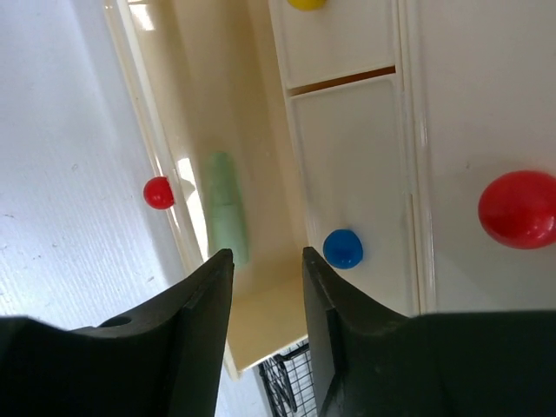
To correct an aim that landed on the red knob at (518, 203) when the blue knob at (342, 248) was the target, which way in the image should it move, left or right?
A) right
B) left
B
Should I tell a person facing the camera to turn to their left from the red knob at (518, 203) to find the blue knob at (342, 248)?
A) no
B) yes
A
